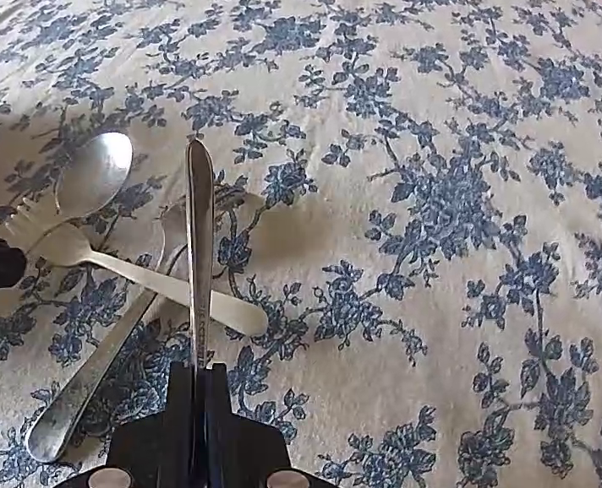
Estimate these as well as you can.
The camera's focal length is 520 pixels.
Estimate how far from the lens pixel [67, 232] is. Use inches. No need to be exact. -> 11 inches, roughly.
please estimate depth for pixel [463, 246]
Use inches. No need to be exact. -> 11 inches or so.
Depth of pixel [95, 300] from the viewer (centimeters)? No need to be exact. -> About 24 centimeters from the camera.
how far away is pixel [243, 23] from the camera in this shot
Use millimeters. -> Maybe 425 millimeters.
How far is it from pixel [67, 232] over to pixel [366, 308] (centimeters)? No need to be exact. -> Around 17 centimeters.
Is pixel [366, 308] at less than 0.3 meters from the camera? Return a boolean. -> True
